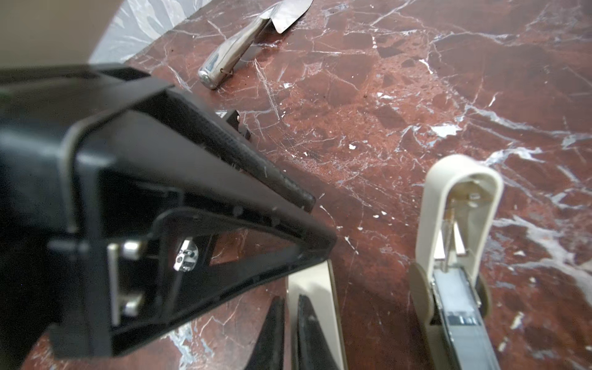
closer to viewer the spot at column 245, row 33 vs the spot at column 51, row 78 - The spot at column 51, row 78
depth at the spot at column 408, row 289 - 12.5 cm
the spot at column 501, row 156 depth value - 15.6 cm
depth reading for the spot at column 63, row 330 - 5.2 cm
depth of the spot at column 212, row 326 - 13.6 cm
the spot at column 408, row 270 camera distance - 12.3 cm
